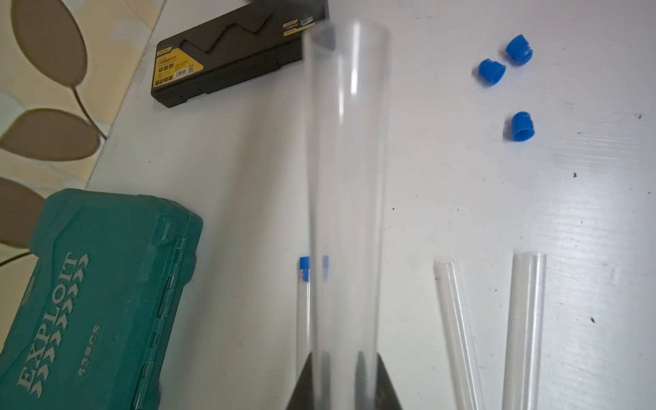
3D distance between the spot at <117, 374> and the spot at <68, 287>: 4.1 in
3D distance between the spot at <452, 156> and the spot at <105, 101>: 19.8 in
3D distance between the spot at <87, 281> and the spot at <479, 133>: 15.2 in
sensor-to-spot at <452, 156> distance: 9.3 in
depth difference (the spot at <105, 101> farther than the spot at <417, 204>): 7.9 in
